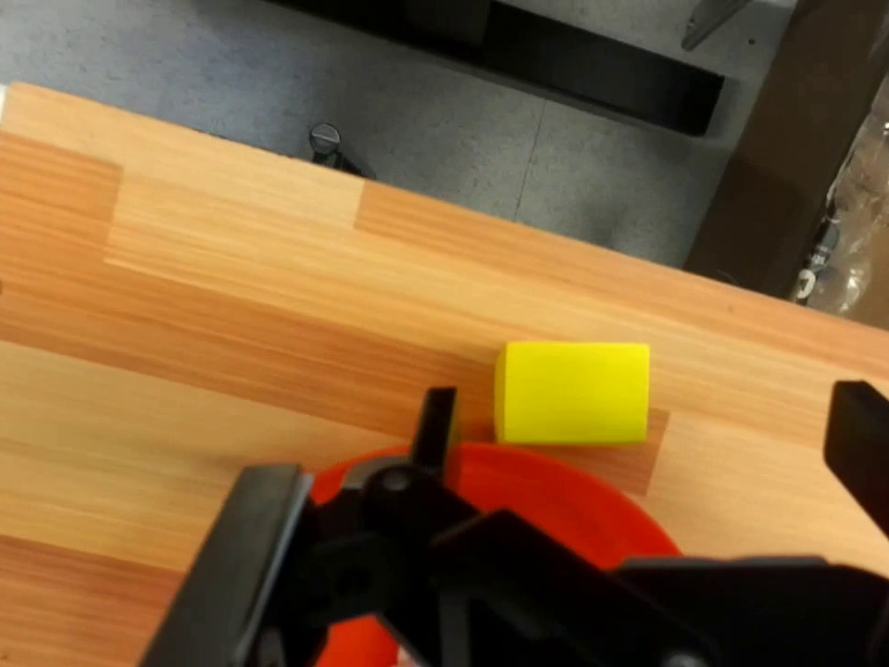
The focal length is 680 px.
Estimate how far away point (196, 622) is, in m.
0.083
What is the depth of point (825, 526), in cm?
24.4
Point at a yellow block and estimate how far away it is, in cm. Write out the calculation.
Pixel: (570, 385)
Endpoints: (571, 443), (572, 343)
Size in the image = √((572 - 571)² + (443 - 343)²) = 100 px
Physical size ≈ 2.8 cm
Depth = focal length × physical size / size in the image = 680 × 2.8 / 100 = 19.0 cm
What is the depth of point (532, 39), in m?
0.742
